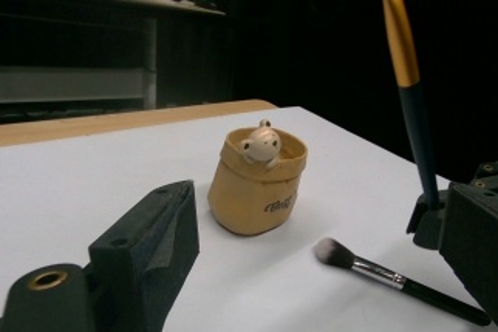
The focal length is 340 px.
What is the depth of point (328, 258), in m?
0.292
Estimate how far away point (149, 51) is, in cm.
159.8
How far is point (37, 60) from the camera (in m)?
1.371
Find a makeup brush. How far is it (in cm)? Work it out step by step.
Position in the image: (401, 280)
Endpoints: (317, 245), (483, 325)
Apparent span = √((483 − 317)² + (325 − 245)²) = 184 px
Actual span ≈ 14.8 cm
Depth = focal length × actual span / apparent span = 340 × 14.8 / 184 = 27.3 cm
